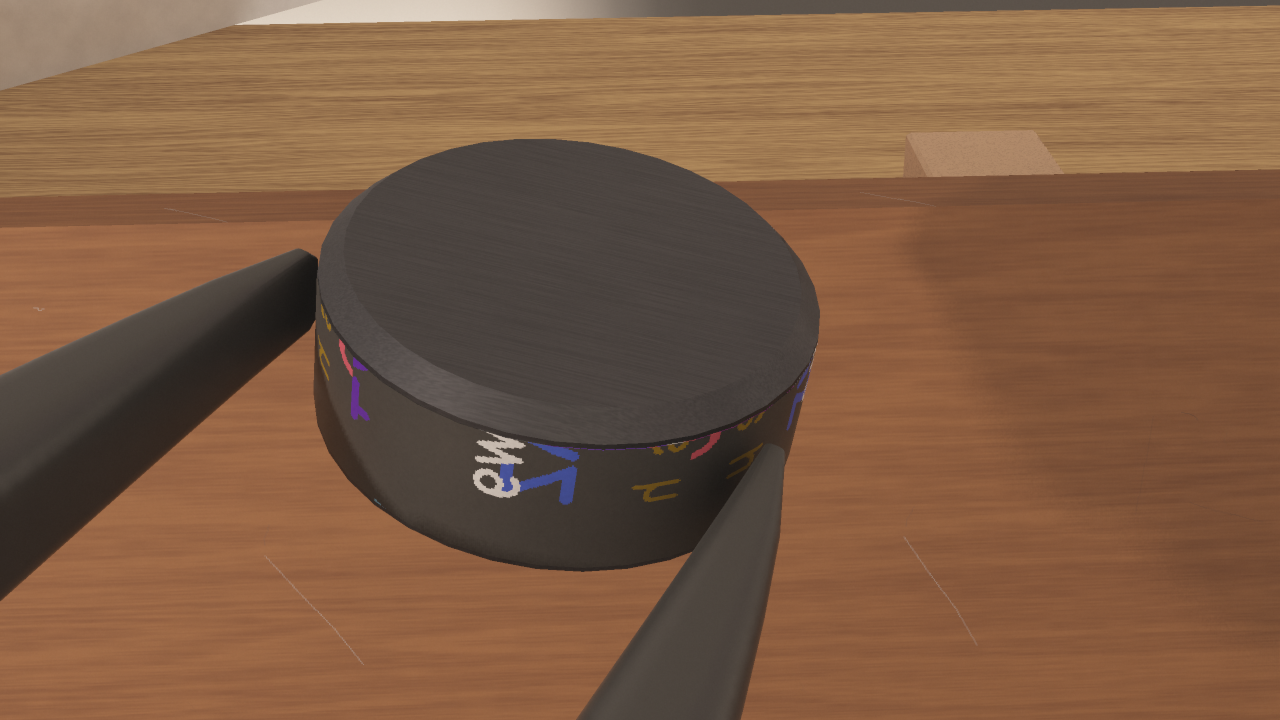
Tell me how far into the scene the can at (557, 350) sits, measured from the camera. Answer: 27.0 centimetres
how far is it the point at (596, 385) to the can at (557, 350) Answer: 1.0 centimetres
How far apart, point to point, are the point at (892, 341) and the point at (633, 370)? Answer: 20.5 centimetres
Estimate depth: the point at (981, 314). Answer: 45.9 centimetres
Compared with the point at (892, 341), is the point at (596, 385) closer to the camera? Answer: yes
Report the depth value at the point at (110, 403). Answer: 25.7 centimetres
Could you estimate how far the point at (633, 370) is from the camera? Answer: 26.8 centimetres
